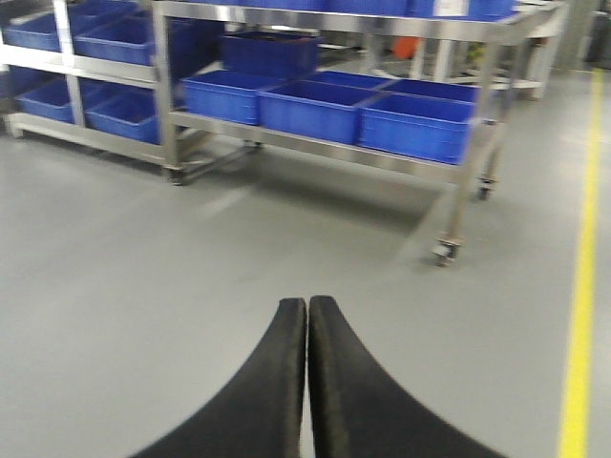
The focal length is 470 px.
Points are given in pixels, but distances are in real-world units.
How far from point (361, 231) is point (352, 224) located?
68 mm

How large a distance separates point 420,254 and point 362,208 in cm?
45.7

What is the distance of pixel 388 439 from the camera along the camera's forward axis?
6.1cm

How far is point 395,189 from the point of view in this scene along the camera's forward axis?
8.317 feet

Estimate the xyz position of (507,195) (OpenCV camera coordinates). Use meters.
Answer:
(1.054, -0.101, 2.498)

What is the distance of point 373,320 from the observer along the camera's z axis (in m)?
1.564

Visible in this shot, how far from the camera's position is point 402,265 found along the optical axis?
1864 mm

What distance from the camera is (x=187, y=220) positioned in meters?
2.134

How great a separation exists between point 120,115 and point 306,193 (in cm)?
124.4

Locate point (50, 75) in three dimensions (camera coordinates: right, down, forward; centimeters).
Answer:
(-170.3, -92.3, 316.6)

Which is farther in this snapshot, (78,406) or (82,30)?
(82,30)

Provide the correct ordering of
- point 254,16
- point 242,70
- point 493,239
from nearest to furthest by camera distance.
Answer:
point 254,16 → point 493,239 → point 242,70

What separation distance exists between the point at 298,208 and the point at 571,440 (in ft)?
4.713

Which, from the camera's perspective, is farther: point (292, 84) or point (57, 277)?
point (292, 84)

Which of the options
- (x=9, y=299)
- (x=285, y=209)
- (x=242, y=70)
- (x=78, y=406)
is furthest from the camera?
(x=242, y=70)

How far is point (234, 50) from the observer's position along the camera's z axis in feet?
8.206

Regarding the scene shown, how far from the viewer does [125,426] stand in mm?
1176

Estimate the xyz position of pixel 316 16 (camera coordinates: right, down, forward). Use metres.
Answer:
(0.038, -0.740, 1.775)

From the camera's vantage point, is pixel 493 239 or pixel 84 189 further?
pixel 84 189

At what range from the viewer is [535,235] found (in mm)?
2117

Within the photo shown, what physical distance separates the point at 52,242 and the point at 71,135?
108.4 centimetres

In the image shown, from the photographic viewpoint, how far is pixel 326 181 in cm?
260.0

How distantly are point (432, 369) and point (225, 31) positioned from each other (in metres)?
2.136
